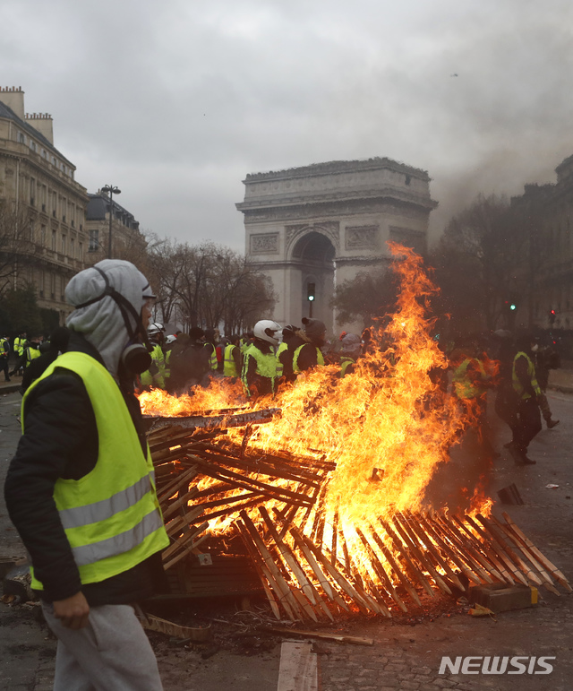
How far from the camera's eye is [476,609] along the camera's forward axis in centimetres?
443

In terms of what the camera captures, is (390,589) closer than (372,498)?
Yes

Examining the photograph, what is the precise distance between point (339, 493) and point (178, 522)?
1.40 meters

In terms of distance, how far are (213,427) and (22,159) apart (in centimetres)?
5185

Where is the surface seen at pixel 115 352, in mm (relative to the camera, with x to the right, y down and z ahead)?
(-580, 24, 2398)

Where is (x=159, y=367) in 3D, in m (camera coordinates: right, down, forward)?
(-2.08, 0.37, 11.62)

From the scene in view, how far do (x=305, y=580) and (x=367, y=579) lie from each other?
0.50 metres

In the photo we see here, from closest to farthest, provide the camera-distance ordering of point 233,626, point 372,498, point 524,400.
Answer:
point 233,626, point 372,498, point 524,400

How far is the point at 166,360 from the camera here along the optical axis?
1164cm

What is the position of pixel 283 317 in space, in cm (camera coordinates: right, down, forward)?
(-29, -253, 6450)

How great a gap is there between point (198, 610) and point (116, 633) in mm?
2312

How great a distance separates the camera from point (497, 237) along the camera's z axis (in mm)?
27109

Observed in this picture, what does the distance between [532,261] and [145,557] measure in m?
30.0

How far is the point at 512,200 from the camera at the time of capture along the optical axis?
80.9 ft

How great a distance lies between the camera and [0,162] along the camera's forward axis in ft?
166

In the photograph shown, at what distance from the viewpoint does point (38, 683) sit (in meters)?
3.55

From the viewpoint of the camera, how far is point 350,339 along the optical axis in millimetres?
11148

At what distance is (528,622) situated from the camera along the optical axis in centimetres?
431

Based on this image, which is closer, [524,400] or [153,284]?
[524,400]

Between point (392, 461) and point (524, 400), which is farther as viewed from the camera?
point (524, 400)

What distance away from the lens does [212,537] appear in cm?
484

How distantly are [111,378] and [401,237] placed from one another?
56043 mm

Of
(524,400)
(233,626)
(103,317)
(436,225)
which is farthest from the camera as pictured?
(436,225)
